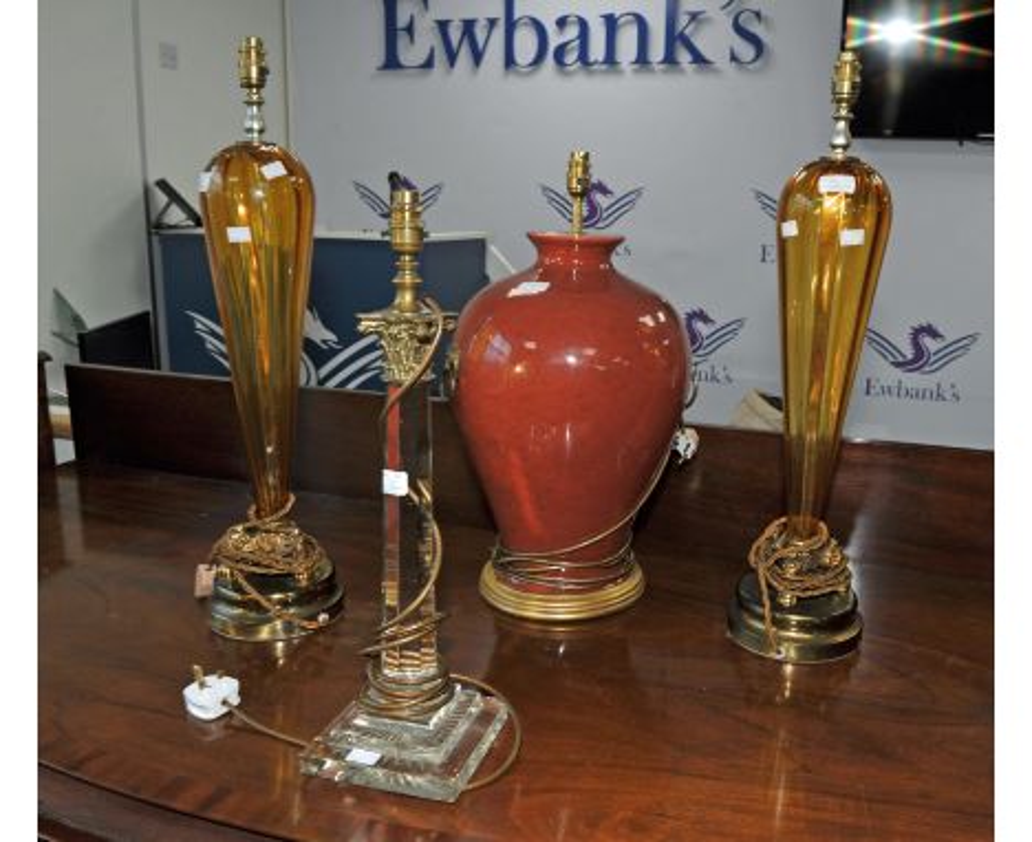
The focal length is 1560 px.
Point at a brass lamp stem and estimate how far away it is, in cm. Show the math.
Pixel: (406, 247)
Opposite edges: (406, 190), (406, 311)
Size in the image = 311 - 190 = 121 px
Actual size ≈ 11.0 cm
Depth = focal length · actual size / size in the image = 1560 · 11.0 / 121 = 141.8 cm
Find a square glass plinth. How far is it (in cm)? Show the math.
Pixel: (409, 748)
Opposite edges: (301, 763), (501, 728)
Size in the image = √((501 - 301)² + (763 - 728)²) = 203 px
Actual size ≈ 18.6 cm
Depth = focal length · actual size / size in the image = 1560 · 18.6 / 203 = 142.9 cm
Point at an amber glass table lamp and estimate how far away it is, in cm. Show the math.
Pixel: (817, 395)
Opposite edges: (790, 660), (847, 51)
Size in the image = √((847 - 790)² + (660 - 51)²) = 612 px
Actual size ≈ 63.7 cm
Depth = focal length · actual size / size in the image = 1560 · 63.7 / 612 = 162.4 cm
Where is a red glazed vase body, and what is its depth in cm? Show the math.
Pixel: (567, 424)
Opposite edges: (559, 618), (576, 239)
Size in the image = √((576 - 559)² + (618 - 239)²) = 379 px
Actual size ≈ 40.2 cm
Depth = focal length · actual size / size in the image = 1560 · 40.2 / 379 = 165.5 cm
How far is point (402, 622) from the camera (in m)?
1.438
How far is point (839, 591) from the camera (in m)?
1.666
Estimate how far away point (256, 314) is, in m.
1.670
